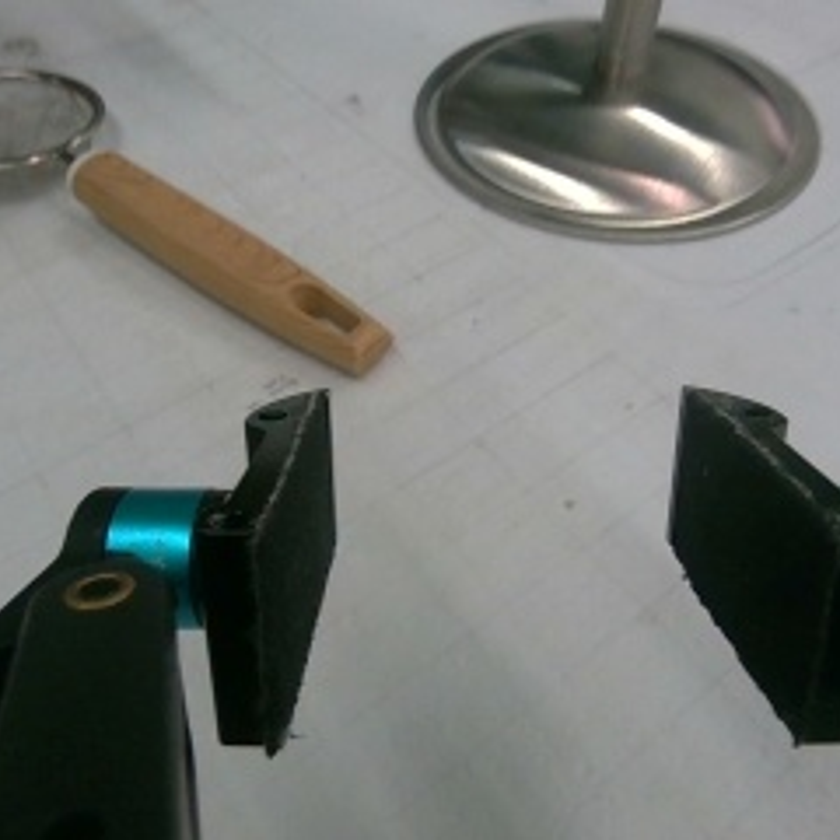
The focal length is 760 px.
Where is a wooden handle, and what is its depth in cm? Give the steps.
Pixel: (201, 246)
Edge pixels: (211, 291), (247, 232)
Size in pixels = √((247 - 211)² + (291 - 232)²) = 69 px
Real size ≈ 2.1 cm
Depth = focal length · real size / size in pixels = 760 · 2.1 / 69 = 23.1 cm
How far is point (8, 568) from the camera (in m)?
0.178
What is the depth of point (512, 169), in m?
0.262
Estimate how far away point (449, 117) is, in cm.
28.4
